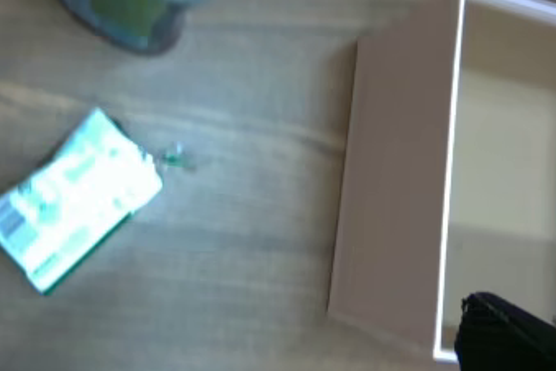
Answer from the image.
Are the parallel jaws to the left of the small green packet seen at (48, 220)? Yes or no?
No
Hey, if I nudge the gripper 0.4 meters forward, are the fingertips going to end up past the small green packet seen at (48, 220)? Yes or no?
Yes
